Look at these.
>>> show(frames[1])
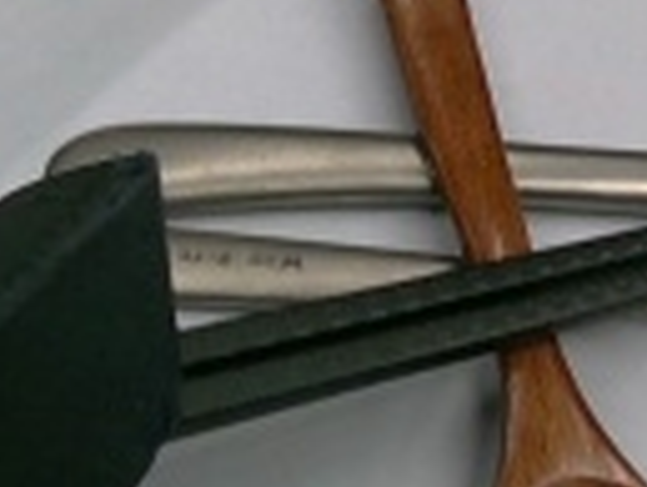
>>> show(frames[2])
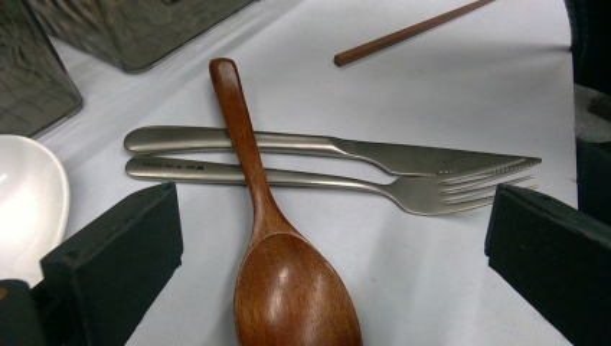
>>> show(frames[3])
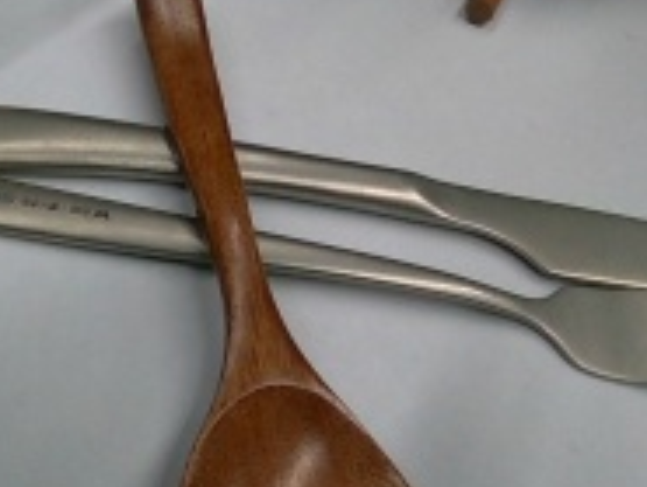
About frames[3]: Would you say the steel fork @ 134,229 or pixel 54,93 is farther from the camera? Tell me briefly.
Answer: I'd go with pixel 54,93.
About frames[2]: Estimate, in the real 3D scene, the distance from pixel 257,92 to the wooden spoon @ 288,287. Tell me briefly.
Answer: Roughly 128 millimeters.
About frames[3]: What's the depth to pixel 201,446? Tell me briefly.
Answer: Estimated at 120 millimeters.
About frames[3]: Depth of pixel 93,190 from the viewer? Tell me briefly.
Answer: It's about 164 millimeters away.
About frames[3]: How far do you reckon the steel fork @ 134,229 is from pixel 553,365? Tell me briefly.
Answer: About 90 millimeters apart.
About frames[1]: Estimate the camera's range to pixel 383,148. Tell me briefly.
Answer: Around 184 millimeters.
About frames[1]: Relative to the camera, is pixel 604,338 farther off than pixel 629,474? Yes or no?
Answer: yes
